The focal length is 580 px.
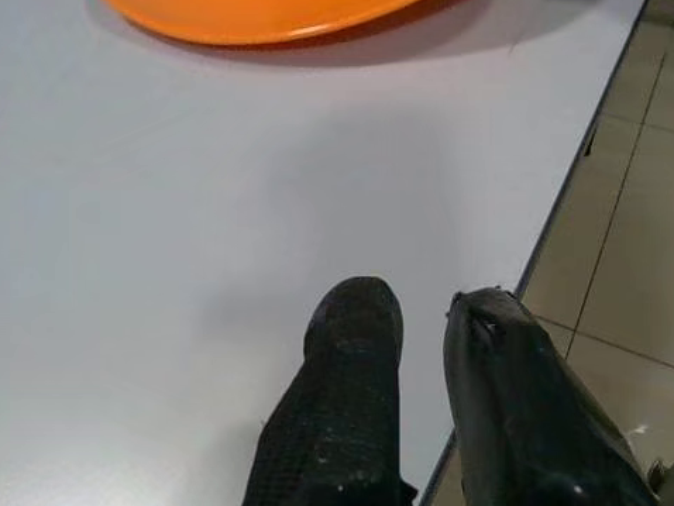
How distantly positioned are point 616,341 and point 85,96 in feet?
2.612

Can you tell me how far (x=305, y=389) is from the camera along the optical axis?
0.068 m

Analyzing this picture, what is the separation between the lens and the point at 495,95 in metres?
0.201

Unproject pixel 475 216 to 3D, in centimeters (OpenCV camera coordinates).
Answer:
(4.2, -1.1, 17.3)

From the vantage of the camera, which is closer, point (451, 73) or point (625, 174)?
point (451, 73)

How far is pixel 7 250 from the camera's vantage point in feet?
0.623

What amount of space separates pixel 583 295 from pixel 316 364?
86.6cm

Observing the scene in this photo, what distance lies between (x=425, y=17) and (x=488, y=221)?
103 millimetres

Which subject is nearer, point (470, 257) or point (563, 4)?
point (470, 257)

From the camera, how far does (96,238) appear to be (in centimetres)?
18.8

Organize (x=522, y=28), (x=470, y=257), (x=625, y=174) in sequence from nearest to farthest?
(x=470, y=257) < (x=522, y=28) < (x=625, y=174)

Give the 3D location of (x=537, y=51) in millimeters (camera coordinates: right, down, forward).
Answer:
(75, -75, 211)

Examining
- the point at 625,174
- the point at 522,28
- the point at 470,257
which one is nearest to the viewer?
the point at 470,257

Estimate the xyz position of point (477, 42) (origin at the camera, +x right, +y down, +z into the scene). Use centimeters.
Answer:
(5.4, -8.0, 21.7)

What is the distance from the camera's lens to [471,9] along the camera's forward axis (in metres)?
0.228

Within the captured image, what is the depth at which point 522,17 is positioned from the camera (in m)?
0.222

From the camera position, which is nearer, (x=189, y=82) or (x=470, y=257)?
(x=470, y=257)

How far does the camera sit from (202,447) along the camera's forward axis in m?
0.144

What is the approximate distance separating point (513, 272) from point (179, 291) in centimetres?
9.7

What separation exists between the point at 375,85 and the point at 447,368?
14.2 centimetres

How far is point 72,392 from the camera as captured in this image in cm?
15.7

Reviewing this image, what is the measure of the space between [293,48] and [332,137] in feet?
0.172

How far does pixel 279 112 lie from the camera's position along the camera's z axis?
8.29 inches
